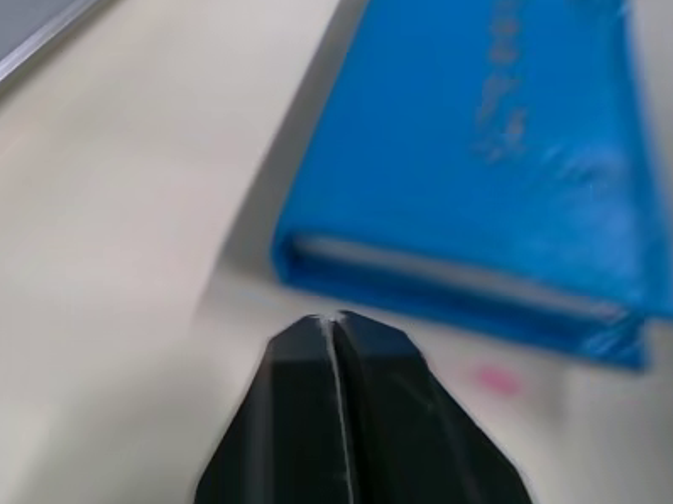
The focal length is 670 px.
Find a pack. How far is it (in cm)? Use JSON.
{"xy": [496, 212], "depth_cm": 14.8}
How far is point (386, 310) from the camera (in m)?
0.155
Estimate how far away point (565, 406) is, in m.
0.142
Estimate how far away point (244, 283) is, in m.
0.160
